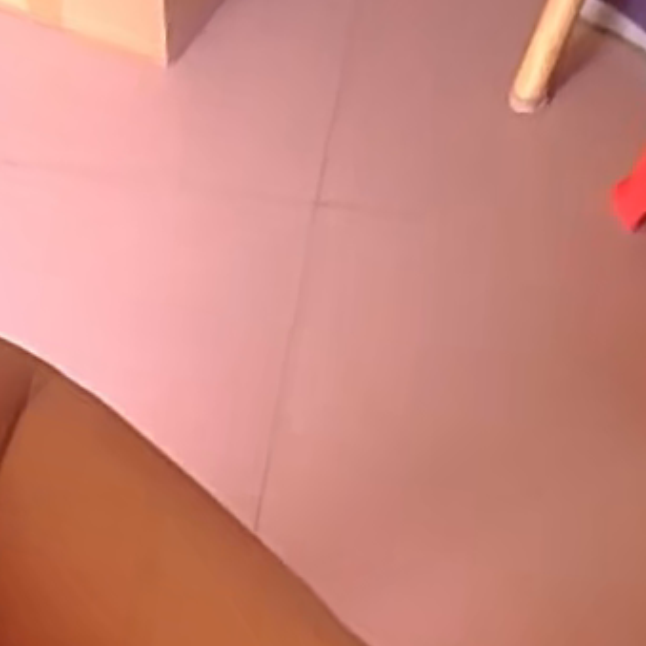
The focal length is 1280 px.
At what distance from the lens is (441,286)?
1388 mm

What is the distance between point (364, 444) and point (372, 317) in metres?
0.139

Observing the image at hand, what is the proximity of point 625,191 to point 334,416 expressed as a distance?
0.384 m

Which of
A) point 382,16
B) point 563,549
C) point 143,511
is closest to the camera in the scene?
point 143,511

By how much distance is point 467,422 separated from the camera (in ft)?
4.367

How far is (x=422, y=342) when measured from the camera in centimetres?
137.0

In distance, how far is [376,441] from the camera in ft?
4.400

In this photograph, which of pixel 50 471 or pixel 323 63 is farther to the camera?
pixel 323 63

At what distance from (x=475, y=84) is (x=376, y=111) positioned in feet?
0.383

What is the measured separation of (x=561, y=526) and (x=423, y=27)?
0.638m

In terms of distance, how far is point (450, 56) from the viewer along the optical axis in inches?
60.22

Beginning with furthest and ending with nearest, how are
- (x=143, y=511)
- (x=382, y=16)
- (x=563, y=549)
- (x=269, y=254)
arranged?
(x=382, y=16) → (x=269, y=254) → (x=563, y=549) → (x=143, y=511)

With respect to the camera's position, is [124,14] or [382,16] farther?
[382,16]

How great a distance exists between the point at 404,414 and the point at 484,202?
24.6cm

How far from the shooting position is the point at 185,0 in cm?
172.0

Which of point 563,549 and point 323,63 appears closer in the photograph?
point 563,549

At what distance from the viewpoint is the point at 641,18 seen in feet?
5.076

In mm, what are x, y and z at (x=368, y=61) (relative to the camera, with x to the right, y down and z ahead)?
(56, -316, 1540)

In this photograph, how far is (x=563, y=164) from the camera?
4.594 feet

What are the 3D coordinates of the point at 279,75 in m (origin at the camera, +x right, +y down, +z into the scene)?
(-0.055, -0.314, 1.603)

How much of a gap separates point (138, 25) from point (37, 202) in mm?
237

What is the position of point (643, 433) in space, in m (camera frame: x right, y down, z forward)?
(0.303, 0.102, 1.283)

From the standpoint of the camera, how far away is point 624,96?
1.438 meters
